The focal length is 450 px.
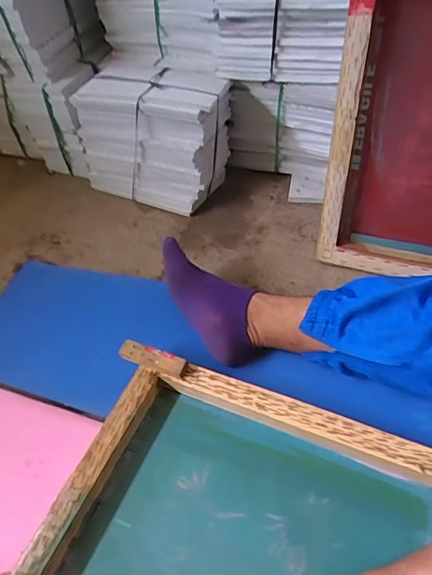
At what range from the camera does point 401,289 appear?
0.562 meters

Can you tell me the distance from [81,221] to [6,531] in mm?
606

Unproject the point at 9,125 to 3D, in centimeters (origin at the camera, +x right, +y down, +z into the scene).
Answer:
(-49.0, -38.4, 107.0)

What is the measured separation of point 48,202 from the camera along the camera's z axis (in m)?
1.008

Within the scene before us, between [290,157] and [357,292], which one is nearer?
[357,292]

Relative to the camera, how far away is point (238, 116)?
0.954 m

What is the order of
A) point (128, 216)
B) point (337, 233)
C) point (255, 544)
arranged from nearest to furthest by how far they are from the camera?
point (255, 544) < point (337, 233) < point (128, 216)

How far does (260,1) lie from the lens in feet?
2.240

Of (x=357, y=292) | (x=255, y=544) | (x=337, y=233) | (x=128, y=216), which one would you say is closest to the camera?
(x=255, y=544)

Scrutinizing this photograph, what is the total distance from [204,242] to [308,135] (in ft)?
1.029

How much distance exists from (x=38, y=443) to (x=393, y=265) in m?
0.629

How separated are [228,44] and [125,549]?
83.3 cm

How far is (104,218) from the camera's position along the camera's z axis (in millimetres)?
978

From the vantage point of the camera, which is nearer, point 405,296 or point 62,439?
point 405,296

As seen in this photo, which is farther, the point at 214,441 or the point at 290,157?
the point at 290,157

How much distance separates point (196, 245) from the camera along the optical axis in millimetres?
884

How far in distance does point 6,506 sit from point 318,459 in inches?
16.46

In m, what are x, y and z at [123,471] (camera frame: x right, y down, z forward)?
(-0.123, 0.247, 0.604)

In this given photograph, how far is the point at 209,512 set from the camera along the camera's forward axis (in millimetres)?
567

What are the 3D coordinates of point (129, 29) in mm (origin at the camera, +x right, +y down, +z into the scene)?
(-171, -514, 897)

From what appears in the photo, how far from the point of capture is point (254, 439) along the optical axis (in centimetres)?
62.1

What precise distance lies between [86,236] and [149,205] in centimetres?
15.4

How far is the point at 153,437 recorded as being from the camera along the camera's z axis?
0.634m
